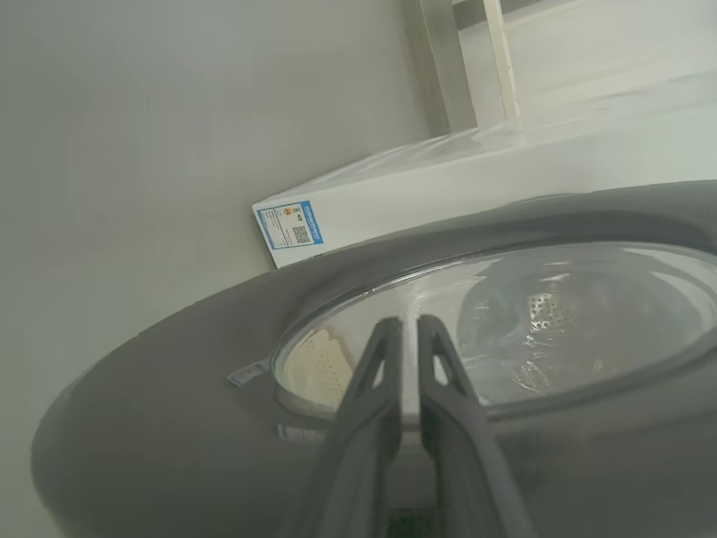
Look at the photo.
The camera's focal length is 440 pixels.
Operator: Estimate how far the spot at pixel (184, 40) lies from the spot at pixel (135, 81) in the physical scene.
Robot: ~11.7 cm
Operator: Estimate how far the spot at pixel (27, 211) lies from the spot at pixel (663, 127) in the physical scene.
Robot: ~64.6 cm
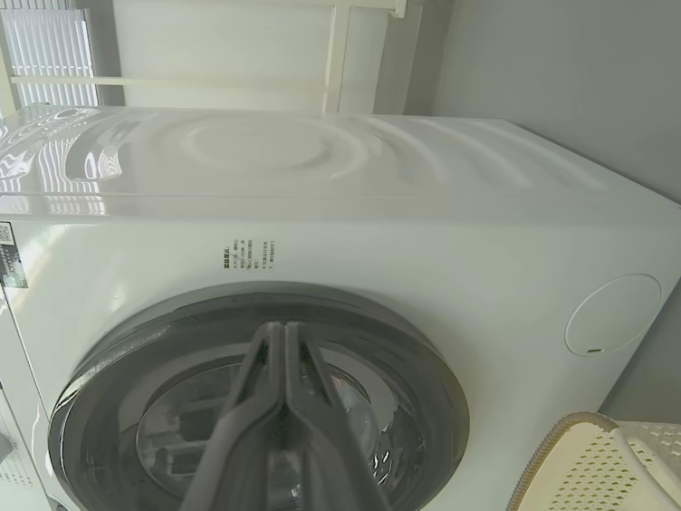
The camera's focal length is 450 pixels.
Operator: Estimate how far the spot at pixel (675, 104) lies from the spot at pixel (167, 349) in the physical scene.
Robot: ~57.4 cm
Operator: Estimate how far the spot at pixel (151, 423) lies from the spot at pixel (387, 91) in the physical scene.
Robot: ~91.7 cm
